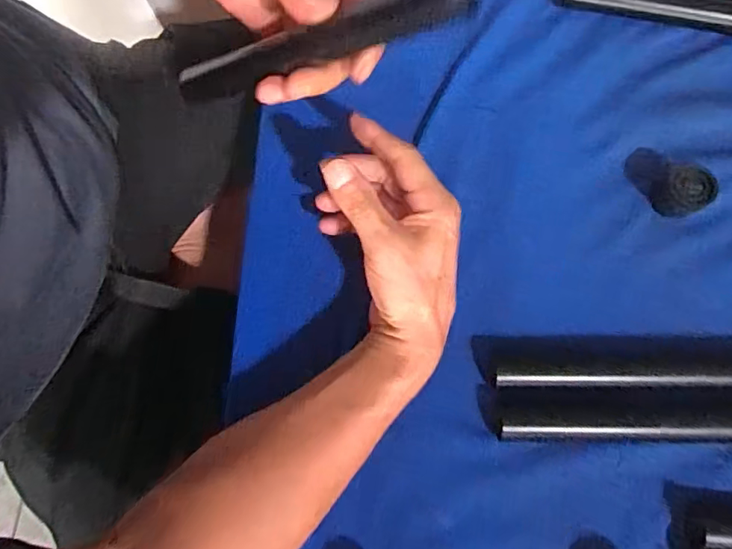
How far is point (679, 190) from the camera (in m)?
0.388
